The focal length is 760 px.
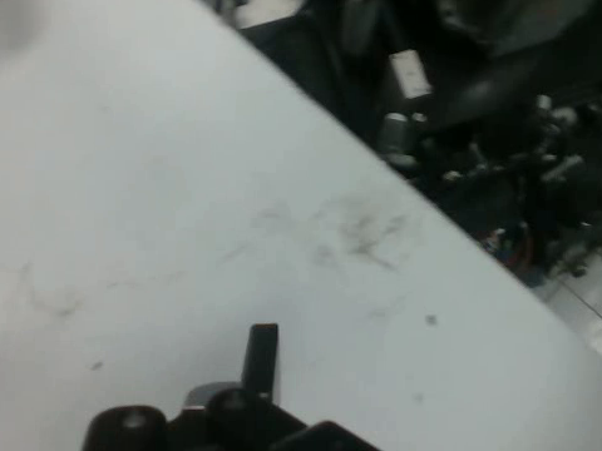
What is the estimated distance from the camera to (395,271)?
0.362m

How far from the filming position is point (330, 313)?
35.8 cm

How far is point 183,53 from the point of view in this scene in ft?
1.248

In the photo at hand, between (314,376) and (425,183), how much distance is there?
45.8cm

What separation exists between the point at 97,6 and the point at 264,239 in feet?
0.476

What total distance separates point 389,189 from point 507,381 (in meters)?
0.106

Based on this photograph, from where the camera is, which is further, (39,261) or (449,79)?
(449,79)

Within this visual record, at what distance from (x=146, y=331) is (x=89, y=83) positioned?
0.124 meters

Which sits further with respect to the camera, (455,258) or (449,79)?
(449,79)

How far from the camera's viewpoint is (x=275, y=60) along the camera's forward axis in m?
0.887

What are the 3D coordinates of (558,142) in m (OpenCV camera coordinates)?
(0.270, -0.088, 0.791)

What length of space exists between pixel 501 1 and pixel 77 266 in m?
0.481

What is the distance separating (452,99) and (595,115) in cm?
17.6

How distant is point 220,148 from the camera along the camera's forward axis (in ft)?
1.219

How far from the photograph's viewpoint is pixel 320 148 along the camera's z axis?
373 mm

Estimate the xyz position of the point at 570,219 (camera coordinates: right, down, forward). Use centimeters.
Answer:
(27.0, -0.6, 75.9)

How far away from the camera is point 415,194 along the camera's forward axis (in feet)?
1.216

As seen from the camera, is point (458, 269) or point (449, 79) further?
point (449, 79)

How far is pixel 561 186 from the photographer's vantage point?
0.766 meters

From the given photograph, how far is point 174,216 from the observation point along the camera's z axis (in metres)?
0.364

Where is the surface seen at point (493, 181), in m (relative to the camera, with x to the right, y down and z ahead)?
(0.201, -0.047, 0.790)
